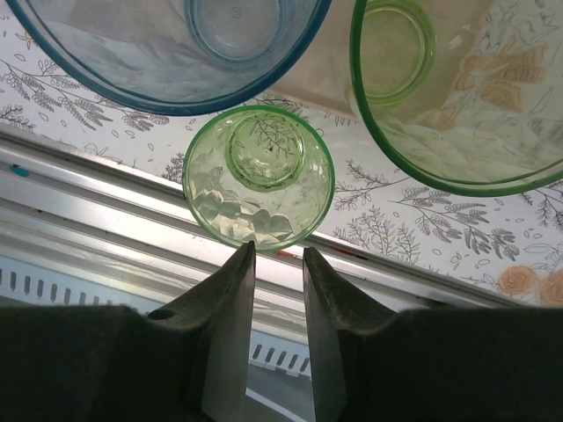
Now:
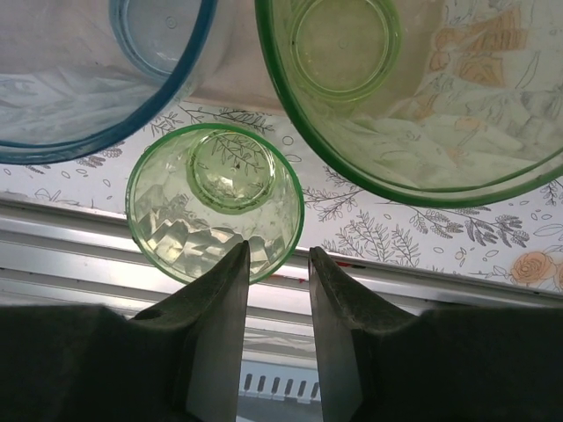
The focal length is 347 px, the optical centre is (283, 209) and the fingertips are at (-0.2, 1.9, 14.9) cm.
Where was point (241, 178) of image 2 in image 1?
[272, 160]
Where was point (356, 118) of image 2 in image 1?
[388, 120]
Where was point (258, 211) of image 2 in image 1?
[283, 192]
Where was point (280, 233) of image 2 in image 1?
[303, 213]
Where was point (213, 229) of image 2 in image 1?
[242, 201]
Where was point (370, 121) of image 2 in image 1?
[400, 125]
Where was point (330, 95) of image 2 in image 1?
[367, 97]
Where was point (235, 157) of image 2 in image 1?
[269, 141]
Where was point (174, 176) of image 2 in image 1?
[216, 149]
